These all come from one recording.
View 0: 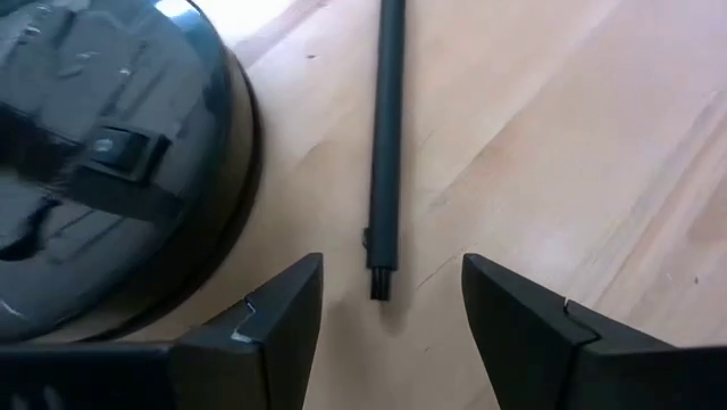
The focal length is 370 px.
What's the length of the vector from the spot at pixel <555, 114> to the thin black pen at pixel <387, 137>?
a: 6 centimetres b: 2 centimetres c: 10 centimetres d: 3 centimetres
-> a
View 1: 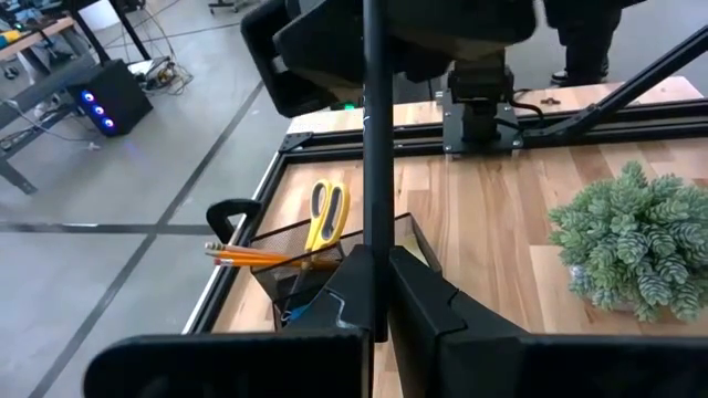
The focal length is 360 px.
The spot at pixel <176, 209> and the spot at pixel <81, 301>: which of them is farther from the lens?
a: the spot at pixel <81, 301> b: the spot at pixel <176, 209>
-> b
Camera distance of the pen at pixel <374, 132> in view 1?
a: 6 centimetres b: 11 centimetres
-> b
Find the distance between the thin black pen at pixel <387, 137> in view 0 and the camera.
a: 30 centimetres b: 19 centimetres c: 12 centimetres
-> c
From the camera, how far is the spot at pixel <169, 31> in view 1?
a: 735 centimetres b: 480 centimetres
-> b
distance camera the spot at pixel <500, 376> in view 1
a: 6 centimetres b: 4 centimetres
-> b
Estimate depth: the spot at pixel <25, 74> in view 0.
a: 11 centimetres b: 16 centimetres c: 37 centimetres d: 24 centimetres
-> a
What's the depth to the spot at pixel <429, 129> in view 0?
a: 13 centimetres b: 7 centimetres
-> a
